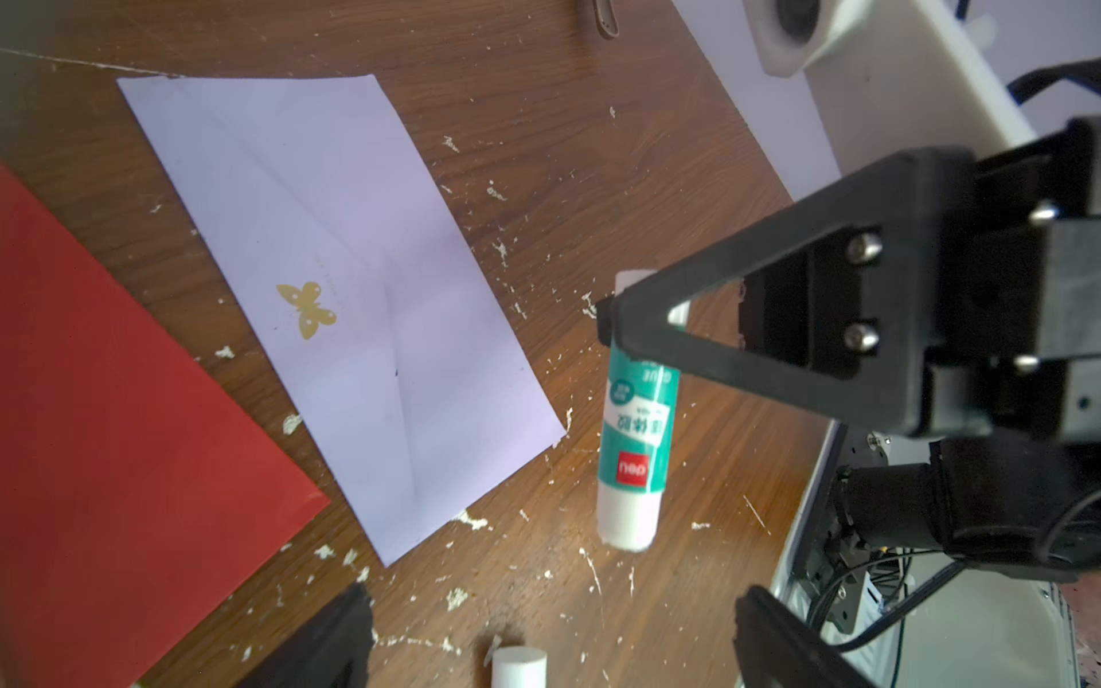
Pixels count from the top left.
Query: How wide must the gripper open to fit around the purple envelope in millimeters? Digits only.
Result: 110
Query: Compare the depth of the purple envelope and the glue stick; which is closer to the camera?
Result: glue stick
